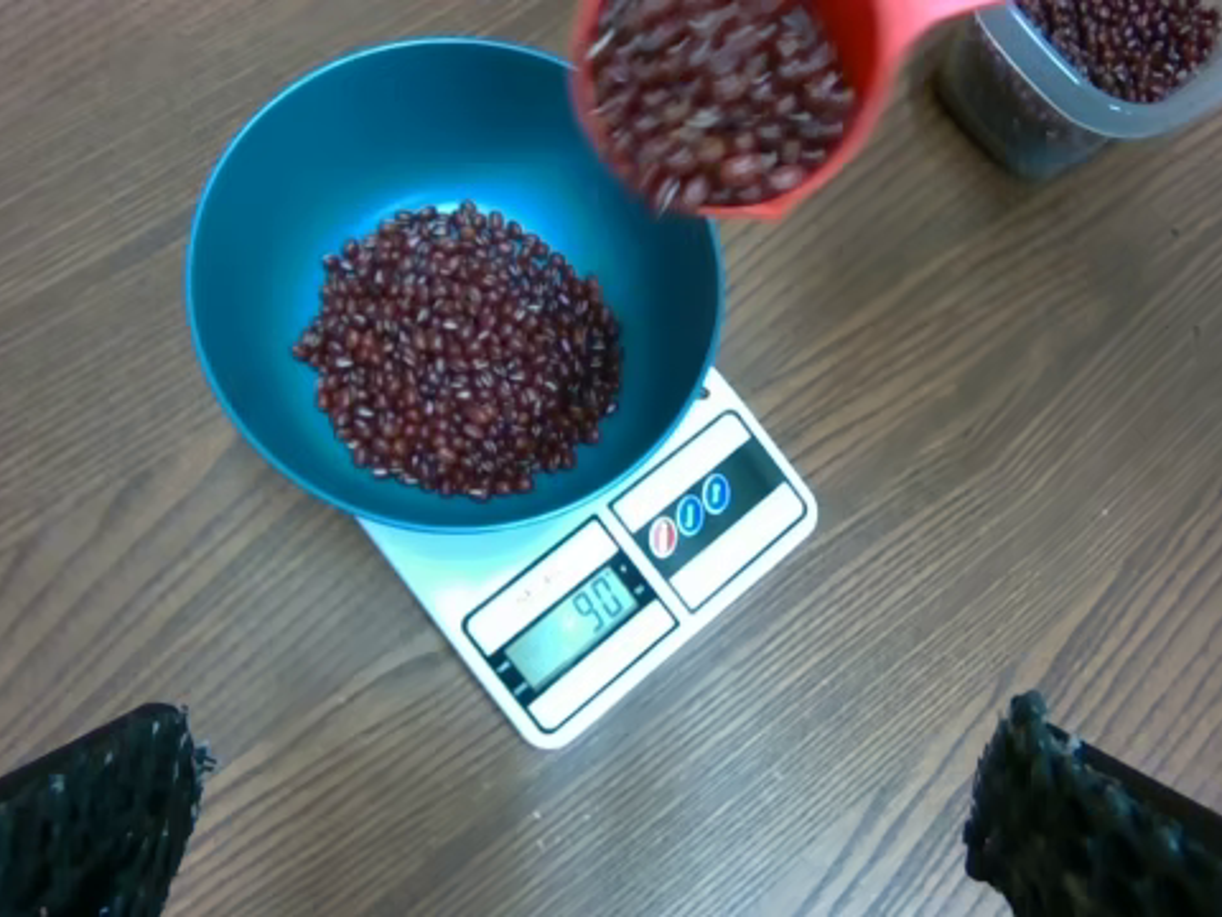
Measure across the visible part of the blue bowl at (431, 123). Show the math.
Physical span ≈ 16.6 cm
Edges: (270, 102), (612, 480)
Span in pixels = √((612 − 270)² + (480 − 102)²) = 510 px
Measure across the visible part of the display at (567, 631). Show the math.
Physical span ≈ 5.1 cm
Edges: (519, 670), (623, 587)
Span in pixels = √((623 − 519)² + (670 − 587)²) = 133 px
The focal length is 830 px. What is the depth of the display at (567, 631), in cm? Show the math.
Depth = focal length × physical span ÷ span in pixels = 830 × 5.1 ÷ 133 = 31.8 cm
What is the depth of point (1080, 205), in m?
0.417
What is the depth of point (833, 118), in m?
0.169
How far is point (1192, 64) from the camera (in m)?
0.405
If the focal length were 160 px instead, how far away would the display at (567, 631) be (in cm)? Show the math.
Depth = focal length × physical span ÷ span in pixels = 160 × 5.1 ÷ 133 = 6.1 cm
